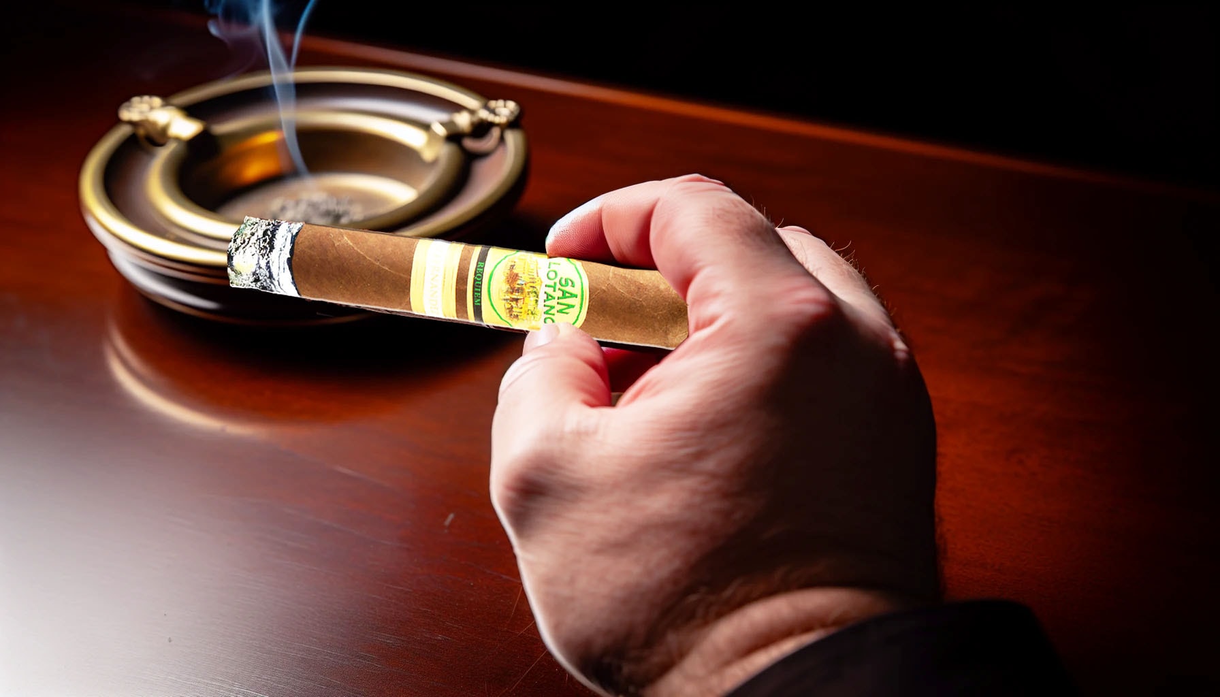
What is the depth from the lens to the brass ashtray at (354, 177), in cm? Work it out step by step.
Edges: (79, 188), (523, 188)
Actual size across the line of sight ≈ 14.2 cm
Size in the image = 523 - 79 = 444 px
Focal length ≈ 1680 px
Distance from the camera = focal length · actual size / size in the image = 1680 · 14.2 / 444 = 53.7 cm
